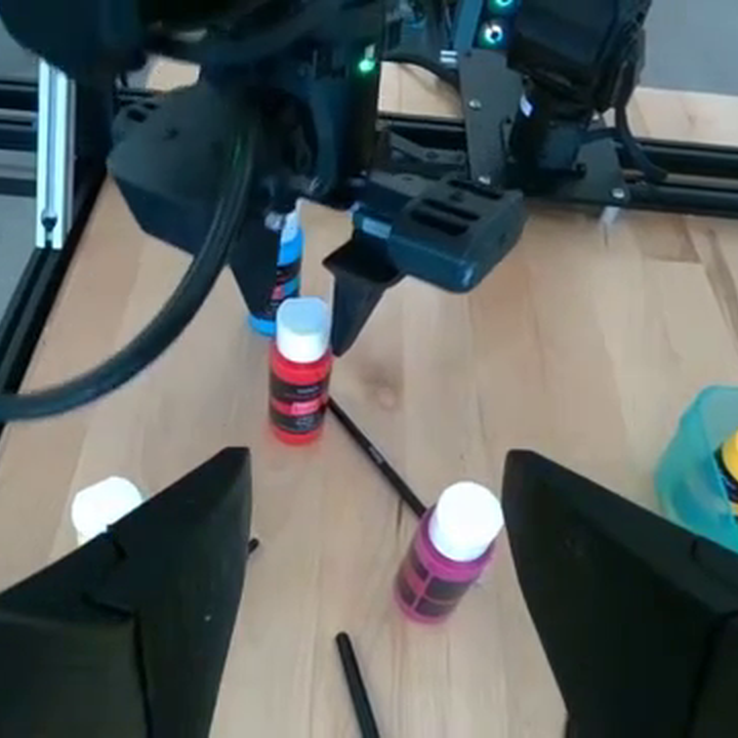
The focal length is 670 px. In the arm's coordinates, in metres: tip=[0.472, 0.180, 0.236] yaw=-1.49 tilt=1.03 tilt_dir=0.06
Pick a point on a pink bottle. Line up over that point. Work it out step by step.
Pink bottle: pixel (452, 552)
Going straight down, the gripper lands: below the picture
Offset right in the picture ≈ 0.049 m
Offset up in the picture ≈ 0.055 m
Picture right, in the arm's axes = (cos(yaw), sin(yaw)) = (cos(-1.49), sin(-1.49)) = (0.081, -0.997)
Picture up, in the arm's axes = (-sin(yaw), cos(yaw)) = (0.997, 0.081)
Move = offset right × picture right + offset up × picture up = 0.049 × (0.081, -0.997) + 0.055 × (0.997, 0.081) = (0.059, -0.044) m
Target = tip + move = (0.472, 0.180) + (0.059, -0.044) = (0.531, 0.136) m
Distance to move = √(0.059² + (-0.044)²) = 0.074 m
Already lined up (within 0.02 m)? 0.074 ≥ 0.02, so no
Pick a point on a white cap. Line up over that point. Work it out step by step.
White cap: pixel (470, 513)
Going straight down, the gripper lands: below the picture
Offset right in the picture ≈ 0.055 m
Offset up in the picture ≈ 0.067 m
Picture right, in the arm's axes = (cos(yaw), sin(yaw)) = (cos(-1.49), sin(-1.49)) = (0.081, -0.997)
Picture up, in the arm's axes = (-sin(yaw), cos(yaw)) = (0.997, 0.081)
Move = offset right × picture right + offset up × picture up = 0.055 × (0.081, -0.997) + 0.067 × (0.997, 0.081) = (0.071, -0.049) m
Target = tip + move = (0.472, 0.180) + (0.071, -0.049) = (0.543, 0.131) m
Distance to move = √(0.071² + (-0.049)²) = 0.086 m
Already lined up (within 0.02 m)? 0.086 ≥ 0.02, so no
